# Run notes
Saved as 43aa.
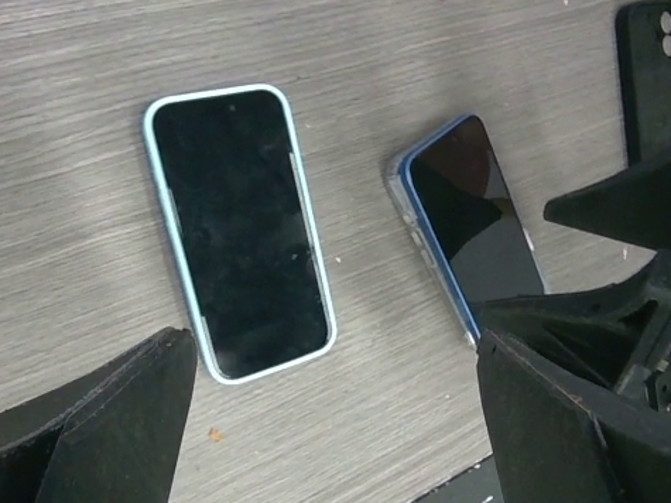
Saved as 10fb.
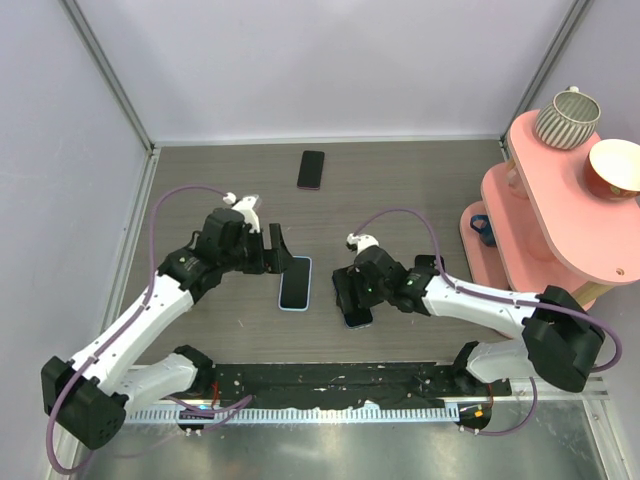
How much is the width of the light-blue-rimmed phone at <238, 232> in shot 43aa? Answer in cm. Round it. 8
